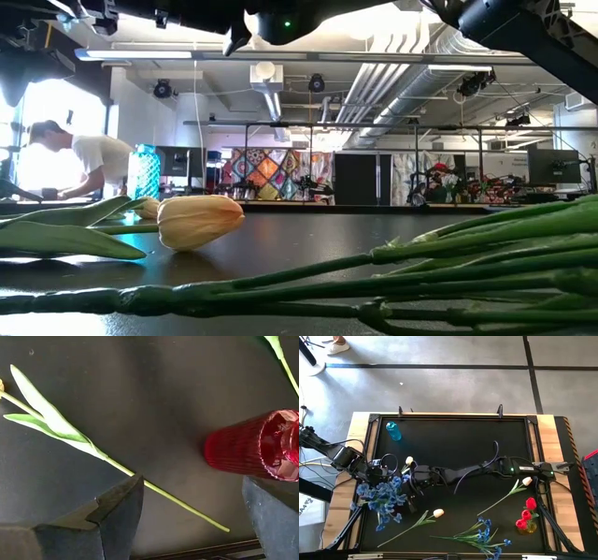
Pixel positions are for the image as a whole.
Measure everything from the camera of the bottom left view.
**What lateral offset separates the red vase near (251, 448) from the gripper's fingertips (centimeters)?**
right 4.5

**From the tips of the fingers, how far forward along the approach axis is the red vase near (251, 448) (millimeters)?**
45

